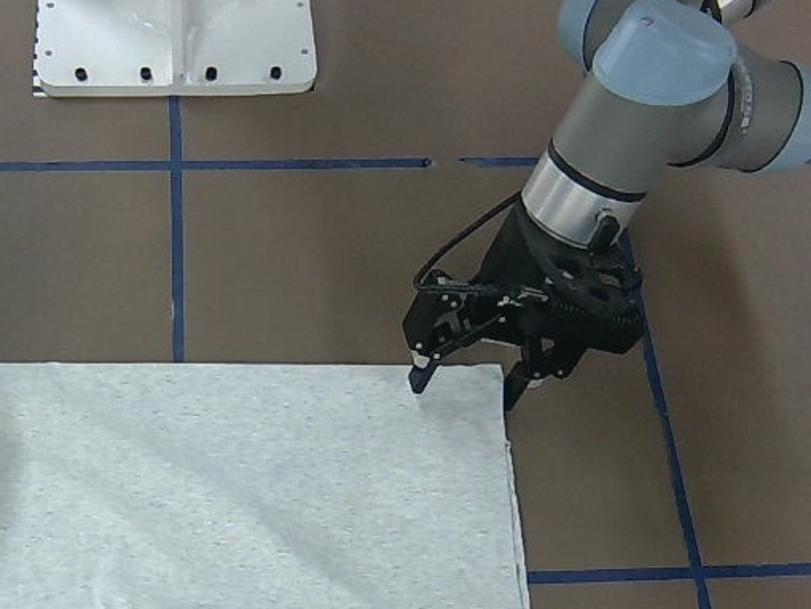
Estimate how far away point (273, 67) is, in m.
1.033
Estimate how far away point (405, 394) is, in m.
0.895
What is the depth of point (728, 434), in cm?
91.5
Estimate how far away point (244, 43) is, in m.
1.045
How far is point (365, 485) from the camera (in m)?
0.870
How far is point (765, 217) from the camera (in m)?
1.009
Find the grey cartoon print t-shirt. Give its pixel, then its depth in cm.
(129, 605), 80.9 cm
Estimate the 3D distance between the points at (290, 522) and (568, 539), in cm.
21.9
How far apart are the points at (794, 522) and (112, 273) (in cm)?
59.6
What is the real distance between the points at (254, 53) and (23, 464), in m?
0.461
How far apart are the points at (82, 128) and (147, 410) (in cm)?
30.4
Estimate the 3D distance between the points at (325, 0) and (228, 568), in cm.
58.5
